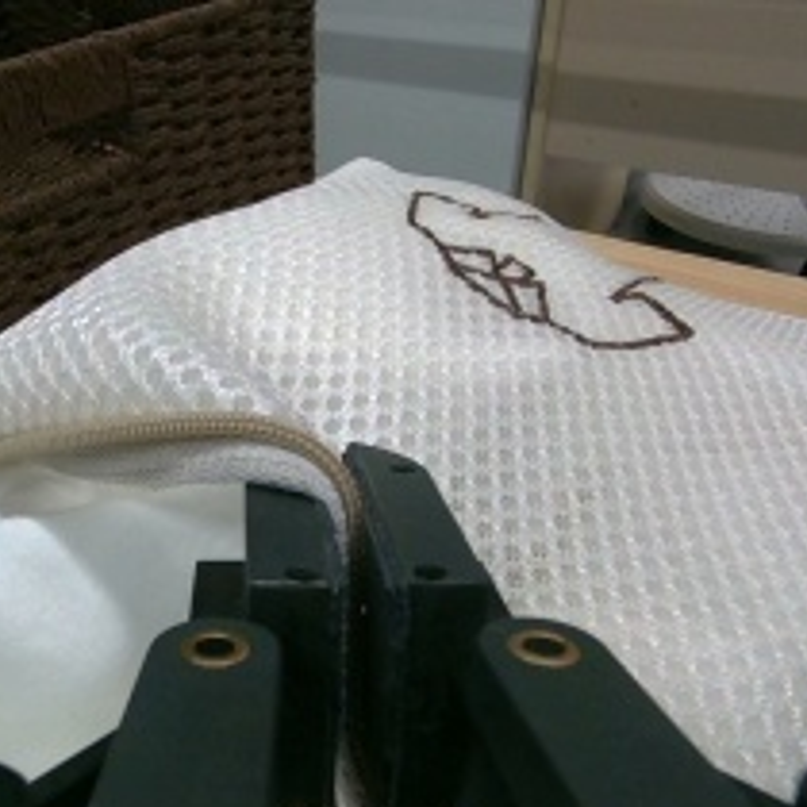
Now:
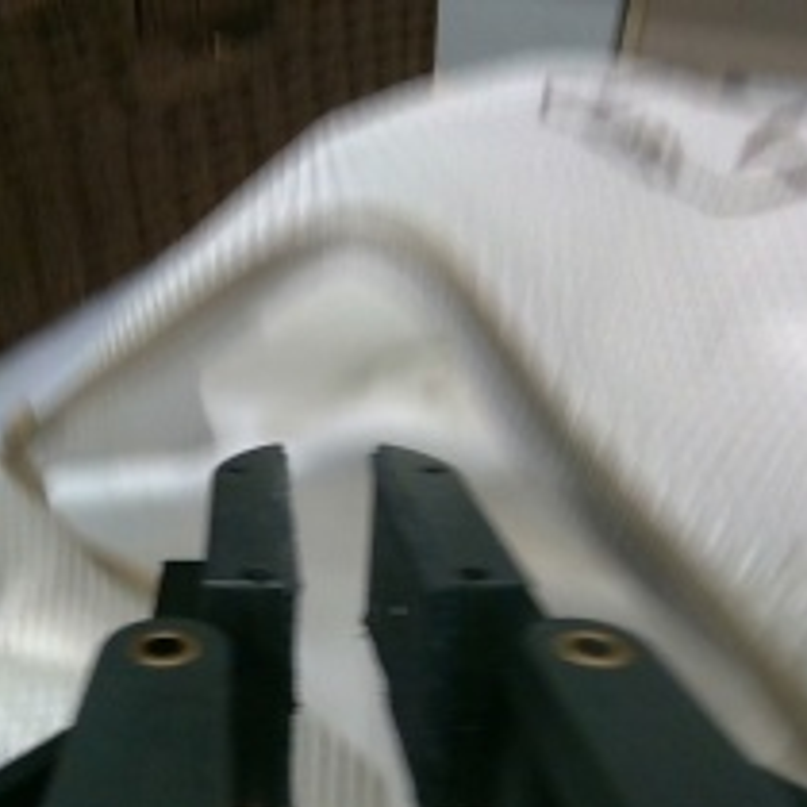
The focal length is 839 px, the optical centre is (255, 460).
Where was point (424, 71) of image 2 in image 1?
[303, 187]
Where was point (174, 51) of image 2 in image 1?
[23, 176]
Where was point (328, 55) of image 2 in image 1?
[196, 175]
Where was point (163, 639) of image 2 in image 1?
on the gripper
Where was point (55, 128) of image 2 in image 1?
out of view
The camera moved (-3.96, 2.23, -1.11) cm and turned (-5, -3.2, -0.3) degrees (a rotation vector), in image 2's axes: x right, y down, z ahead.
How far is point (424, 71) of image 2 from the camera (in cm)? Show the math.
Same point in image 1: (303, 187)
Lens distortion: small
Without the rotation = (303, 187) rotated by (5, 3.2, 0.3) degrees = (354, 102)
Disparity in x = 354 - 424 = -70 px
Pixels from centre = 354 - 255 = 99 px
Depth = (focal length * move right - pixels from centre * move ahead) / disparity = (839 * (-3.96) - 99 * (-1.11)) / (-70) = (-3322.44 - (-109.89)) / (-70) = -3212.55 / (-70) = 45.9 cm
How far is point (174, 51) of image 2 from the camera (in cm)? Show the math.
Same point in image 1: (23, 176)
Lens distortion: small
Without the rotation = (23, 176) rotated by (5, 3.2, 0.3) degrees = (67, 95)
Disparity in x = 67 - 174 = -107 px
Pixels from centre = 67 - 255 = -188 px
Depth = (focal length * move right - pixels from centre * move ahead) / disparity = (839 * (-3.96) - (-188) * (-1.11)) / (-107) = (-3322.44 - 208.68) / (-107) = -3531.12 / (-107) = 33.0 cm
